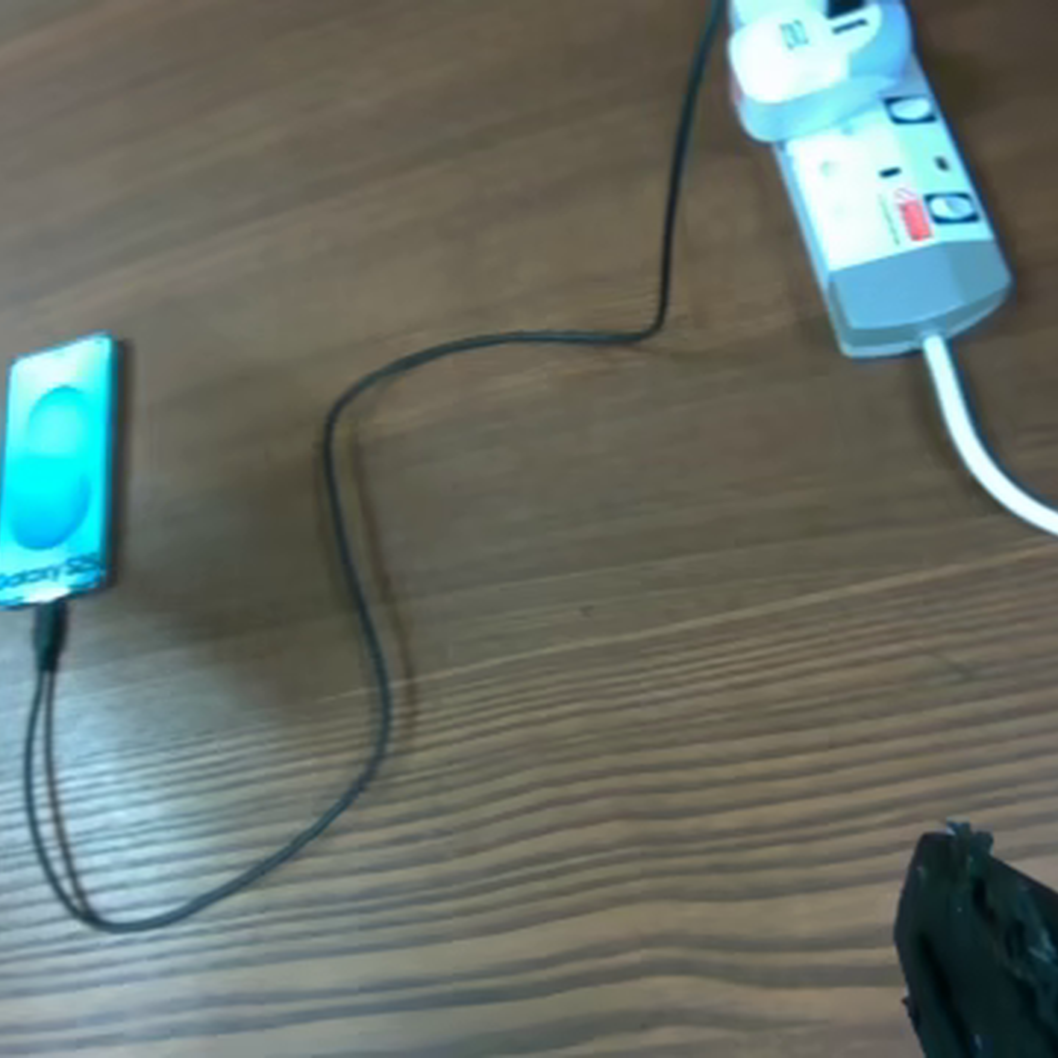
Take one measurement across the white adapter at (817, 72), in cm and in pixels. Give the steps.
Actual size ≈ 6.9 cm
Opposite edges: (733, 72), (903, 72)
Size in pixels = 903 − 733 = 170 px
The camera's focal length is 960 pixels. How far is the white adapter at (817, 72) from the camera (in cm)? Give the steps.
Distance from the camera = focal length × actual size / size in pixels = 960 × 6.9 / 170 = 39.0 cm
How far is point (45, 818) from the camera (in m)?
0.437
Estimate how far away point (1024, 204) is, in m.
0.404
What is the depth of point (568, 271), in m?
0.458
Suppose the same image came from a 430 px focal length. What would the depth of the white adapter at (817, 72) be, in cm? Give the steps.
Distance from the camera = focal length × actual size / size in pixels = 430 × 6.9 / 170 = 17.5 cm
